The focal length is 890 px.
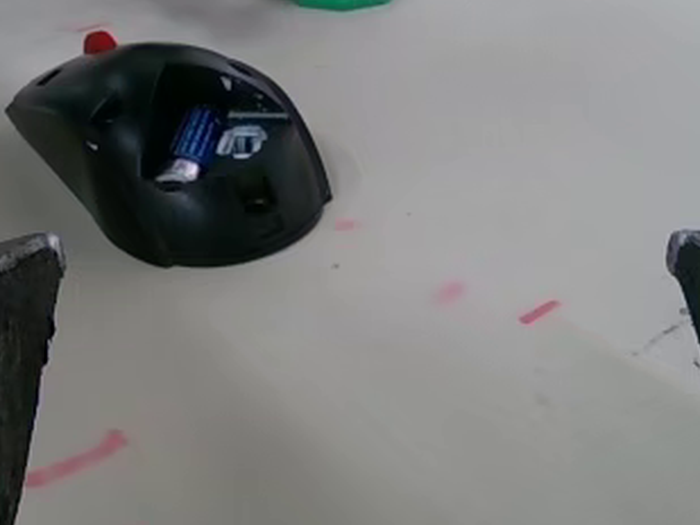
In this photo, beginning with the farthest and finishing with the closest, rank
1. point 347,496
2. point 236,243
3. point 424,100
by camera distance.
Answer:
point 424,100
point 236,243
point 347,496

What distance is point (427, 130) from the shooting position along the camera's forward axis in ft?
0.873

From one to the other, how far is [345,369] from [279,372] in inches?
0.52

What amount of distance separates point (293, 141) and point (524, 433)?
3.86 inches

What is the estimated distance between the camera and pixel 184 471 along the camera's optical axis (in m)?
0.157

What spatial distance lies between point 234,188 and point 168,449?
7.3 cm

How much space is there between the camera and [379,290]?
203mm

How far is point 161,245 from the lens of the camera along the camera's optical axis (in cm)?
21.0

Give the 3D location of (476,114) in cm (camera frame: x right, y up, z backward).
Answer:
(3.9, 4.5, -27.3)

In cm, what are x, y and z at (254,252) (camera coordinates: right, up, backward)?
(-2.3, 0.3, -21.4)

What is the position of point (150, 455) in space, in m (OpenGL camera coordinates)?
(-0.035, -0.035, -0.159)

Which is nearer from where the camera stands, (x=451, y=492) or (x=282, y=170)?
(x=451, y=492)

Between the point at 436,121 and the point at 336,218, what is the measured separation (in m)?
0.060

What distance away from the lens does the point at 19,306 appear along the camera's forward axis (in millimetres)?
87

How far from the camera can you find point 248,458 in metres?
0.160

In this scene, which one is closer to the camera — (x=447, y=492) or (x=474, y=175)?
(x=447, y=492)

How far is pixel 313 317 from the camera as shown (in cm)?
19.5

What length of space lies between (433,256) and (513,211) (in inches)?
1.12

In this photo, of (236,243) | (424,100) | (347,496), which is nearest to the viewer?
(347,496)

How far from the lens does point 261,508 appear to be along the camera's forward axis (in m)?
0.150

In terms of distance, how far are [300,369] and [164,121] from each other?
7.9 cm

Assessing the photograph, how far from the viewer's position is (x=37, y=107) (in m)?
0.236

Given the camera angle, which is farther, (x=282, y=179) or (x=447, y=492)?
(x=282, y=179)
